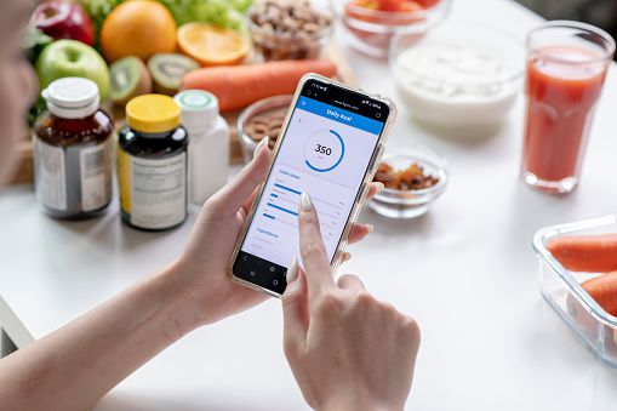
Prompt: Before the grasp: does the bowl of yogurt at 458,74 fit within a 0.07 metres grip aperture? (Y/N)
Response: N

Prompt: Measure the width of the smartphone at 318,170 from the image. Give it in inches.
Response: about 2.9 inches

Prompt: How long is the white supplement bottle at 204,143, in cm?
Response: about 9.0 centimetres

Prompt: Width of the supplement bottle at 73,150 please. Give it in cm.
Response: about 6.4 centimetres

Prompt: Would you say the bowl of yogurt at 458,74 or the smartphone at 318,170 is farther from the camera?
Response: the bowl of yogurt

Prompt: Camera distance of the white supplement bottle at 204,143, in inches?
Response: about 40.4 inches

